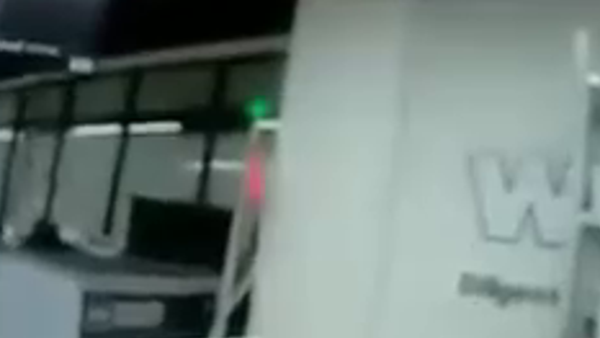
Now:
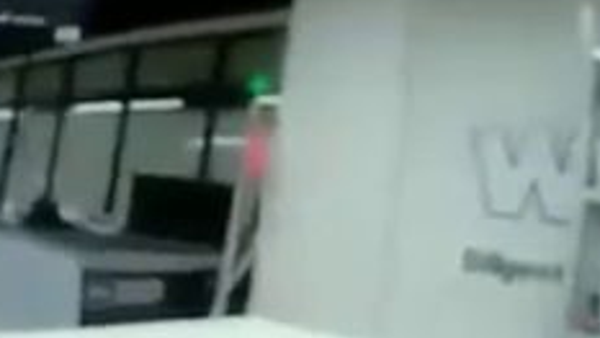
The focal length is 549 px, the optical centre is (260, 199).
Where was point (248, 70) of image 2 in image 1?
[247, 95]
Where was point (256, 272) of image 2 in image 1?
[254, 295]
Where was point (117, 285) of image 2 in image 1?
[116, 307]
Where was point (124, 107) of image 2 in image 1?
[124, 130]
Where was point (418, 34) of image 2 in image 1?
[416, 61]
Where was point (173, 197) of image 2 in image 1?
[172, 220]
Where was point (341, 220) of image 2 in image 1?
[339, 245]
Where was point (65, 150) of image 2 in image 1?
[64, 172]
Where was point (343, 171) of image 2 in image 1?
[341, 196]
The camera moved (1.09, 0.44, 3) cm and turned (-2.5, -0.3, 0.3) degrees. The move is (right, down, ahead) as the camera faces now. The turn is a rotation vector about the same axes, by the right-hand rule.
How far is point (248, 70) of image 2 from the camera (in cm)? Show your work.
Match in image 1: (247, 95)
Lens distortion: small
With the camera's turn undone = (247, 95) rotated by (2.5, 0.3, -0.3) degrees = (249, 70)
Parallax in x = 249 - 248 = 1 px, too small to triangulate
Estimated depth ~ 393.2 cm
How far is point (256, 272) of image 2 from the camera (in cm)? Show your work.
Match in image 1: (254, 295)
Lens distortion: small
With the camera's turn undone = (254, 295) rotated by (2.5, 0.3, -0.3) degrees = (257, 271)
Parallax in x = 257 - 256 = 1 px, too small to triangulate
Estimated depth ~ 306.9 cm
